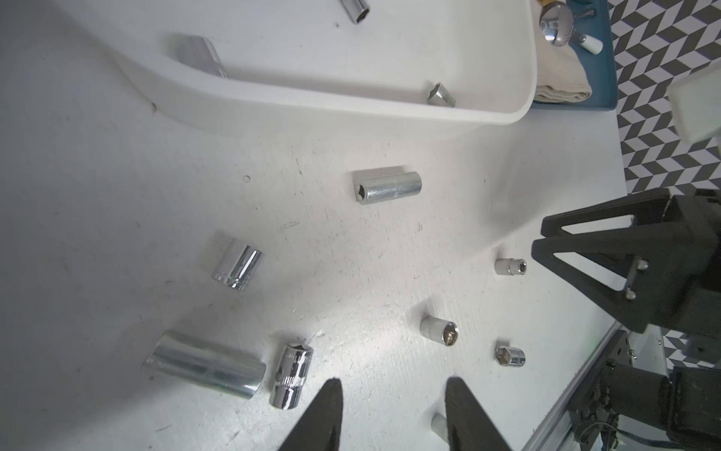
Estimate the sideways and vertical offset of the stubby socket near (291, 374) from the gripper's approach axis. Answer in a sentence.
The in-plane displacement from the gripper axis to the stubby socket near (291, 374) amounts to 1.8 in to the left and 1.4 in down.
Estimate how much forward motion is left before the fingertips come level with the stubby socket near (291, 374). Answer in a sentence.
In the pointing direction, the distance still to close between the jaws and the stubby socket near (291, 374) is 1.1 in.
